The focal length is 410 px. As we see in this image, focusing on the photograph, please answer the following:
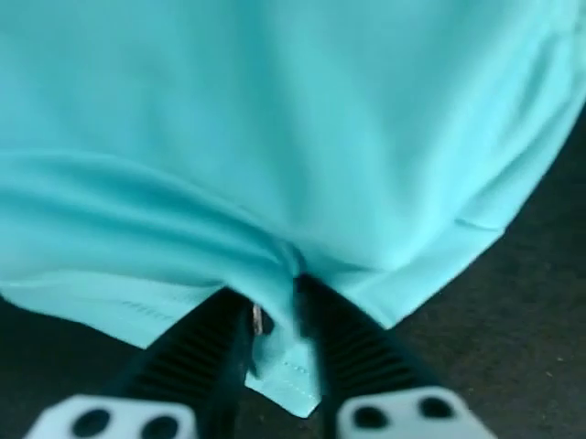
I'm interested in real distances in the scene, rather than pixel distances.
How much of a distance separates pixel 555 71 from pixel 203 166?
0.273ft

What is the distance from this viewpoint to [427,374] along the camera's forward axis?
86mm

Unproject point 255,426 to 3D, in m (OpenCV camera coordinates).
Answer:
(-0.019, 0.088, 0.176)

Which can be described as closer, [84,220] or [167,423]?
[167,423]

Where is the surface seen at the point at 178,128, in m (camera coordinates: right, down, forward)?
(-0.031, -0.023, 0.103)

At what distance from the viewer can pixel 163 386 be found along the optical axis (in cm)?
8.3

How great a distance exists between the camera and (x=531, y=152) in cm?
9.7

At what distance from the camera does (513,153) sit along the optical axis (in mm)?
98

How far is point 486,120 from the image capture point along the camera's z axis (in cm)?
9.4

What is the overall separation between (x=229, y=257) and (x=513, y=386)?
0.116 meters

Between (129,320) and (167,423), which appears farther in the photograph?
(129,320)

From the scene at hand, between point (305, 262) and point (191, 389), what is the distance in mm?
49

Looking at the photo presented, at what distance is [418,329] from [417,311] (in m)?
0.011

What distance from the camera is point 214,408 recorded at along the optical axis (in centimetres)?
8.1

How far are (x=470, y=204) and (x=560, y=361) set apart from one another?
0.259ft

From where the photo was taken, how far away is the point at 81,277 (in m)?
0.124

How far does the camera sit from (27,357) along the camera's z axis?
16.2 cm

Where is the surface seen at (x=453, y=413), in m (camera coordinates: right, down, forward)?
(0.027, 0.035, 0.074)

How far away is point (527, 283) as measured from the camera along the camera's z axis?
12.3cm

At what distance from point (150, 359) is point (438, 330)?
9.2cm
